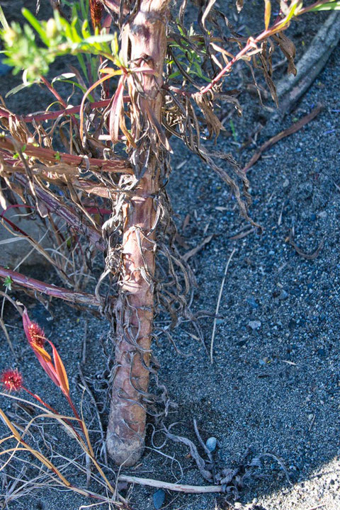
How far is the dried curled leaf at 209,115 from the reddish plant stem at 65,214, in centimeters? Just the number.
14.5
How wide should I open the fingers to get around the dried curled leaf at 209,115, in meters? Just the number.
0.007
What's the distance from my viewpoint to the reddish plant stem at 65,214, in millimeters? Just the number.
570
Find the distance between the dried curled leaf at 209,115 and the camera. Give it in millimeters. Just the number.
487
